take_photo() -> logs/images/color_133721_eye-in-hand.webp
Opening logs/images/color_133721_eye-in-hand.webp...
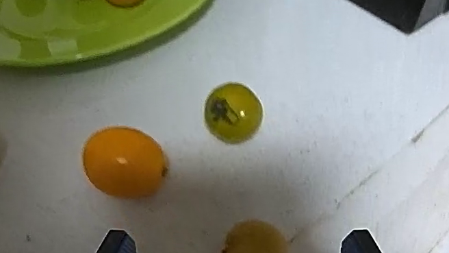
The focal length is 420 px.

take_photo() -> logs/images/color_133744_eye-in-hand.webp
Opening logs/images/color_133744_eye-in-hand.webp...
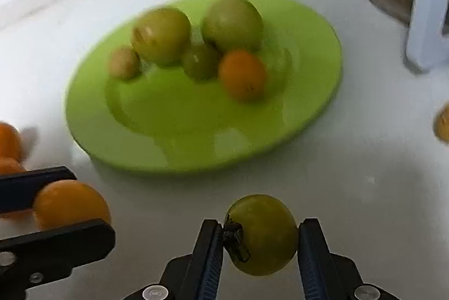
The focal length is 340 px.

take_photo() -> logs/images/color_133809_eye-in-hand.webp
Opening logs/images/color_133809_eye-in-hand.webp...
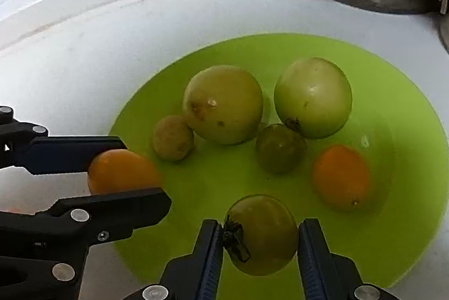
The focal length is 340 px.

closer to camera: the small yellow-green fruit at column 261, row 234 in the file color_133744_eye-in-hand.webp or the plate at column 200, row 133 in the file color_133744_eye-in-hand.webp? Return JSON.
{"value": "small yellow-green fruit"}
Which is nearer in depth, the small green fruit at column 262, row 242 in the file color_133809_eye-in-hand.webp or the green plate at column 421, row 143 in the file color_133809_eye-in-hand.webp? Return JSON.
{"value": "small green fruit"}
